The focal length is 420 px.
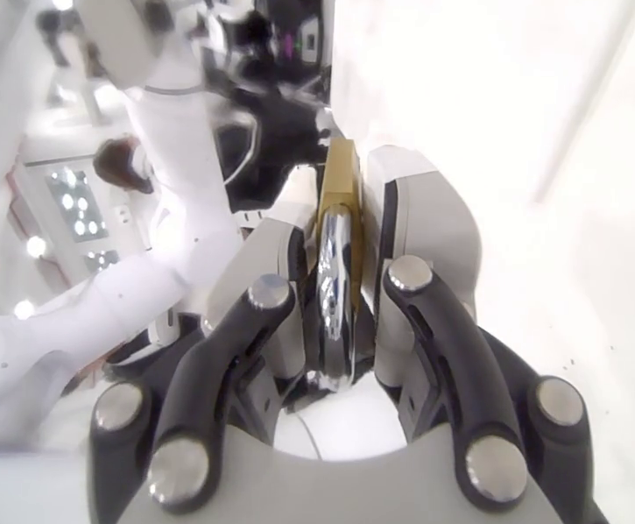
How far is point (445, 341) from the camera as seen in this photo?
7.6 cm

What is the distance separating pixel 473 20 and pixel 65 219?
5.538 meters

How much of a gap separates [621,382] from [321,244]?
0.224m

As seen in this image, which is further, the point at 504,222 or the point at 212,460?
the point at 504,222

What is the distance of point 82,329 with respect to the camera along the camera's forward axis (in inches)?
21.30

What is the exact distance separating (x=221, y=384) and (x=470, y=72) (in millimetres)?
280

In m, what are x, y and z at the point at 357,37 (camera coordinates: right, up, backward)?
(0.044, 0.251, -0.437)

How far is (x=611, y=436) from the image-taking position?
0.246 m

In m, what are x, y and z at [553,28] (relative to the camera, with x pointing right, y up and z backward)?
(0.128, 0.124, -0.198)

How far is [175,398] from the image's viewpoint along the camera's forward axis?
74mm

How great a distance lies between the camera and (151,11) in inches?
10.38

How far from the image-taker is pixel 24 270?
4.807 meters

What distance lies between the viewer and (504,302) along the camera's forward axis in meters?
0.316

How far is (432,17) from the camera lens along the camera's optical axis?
296mm

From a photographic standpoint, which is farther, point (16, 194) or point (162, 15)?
point (16, 194)

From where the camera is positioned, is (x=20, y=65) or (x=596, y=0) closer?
(x=596, y=0)

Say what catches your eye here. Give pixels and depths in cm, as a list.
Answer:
- brass lock [342, 176]: 10.6 cm

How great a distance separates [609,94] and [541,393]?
0.183m
